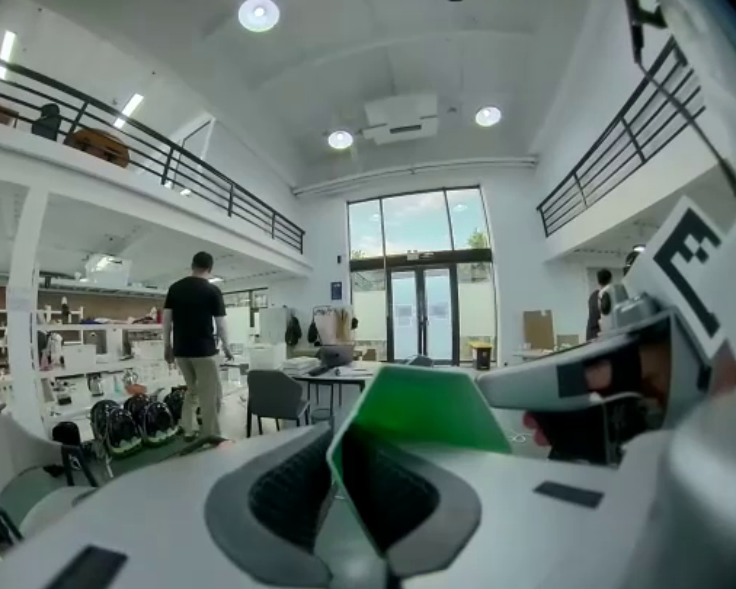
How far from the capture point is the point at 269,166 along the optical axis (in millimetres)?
4571

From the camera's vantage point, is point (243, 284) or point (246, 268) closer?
point (246, 268)

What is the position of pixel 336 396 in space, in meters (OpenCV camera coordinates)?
(-0.431, 1.492, 2.977)

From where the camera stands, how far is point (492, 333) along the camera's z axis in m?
4.885

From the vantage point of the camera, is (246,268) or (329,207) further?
(329,207)

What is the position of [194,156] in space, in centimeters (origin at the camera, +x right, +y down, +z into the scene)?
(-247.0, -216.2, 240.0)

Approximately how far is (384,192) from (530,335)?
478.9cm

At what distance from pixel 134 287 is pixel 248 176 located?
3328 millimetres

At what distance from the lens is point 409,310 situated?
5322 millimetres

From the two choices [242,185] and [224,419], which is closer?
[224,419]

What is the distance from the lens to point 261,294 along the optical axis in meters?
6.141

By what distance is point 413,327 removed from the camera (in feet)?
17.230

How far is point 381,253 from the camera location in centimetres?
551.5

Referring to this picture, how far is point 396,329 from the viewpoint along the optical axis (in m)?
5.312

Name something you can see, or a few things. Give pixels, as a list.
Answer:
- green cup (426, 409)

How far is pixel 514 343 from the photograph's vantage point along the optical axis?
14.690 feet

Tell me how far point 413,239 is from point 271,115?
4.370 m

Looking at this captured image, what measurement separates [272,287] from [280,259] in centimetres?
177.5
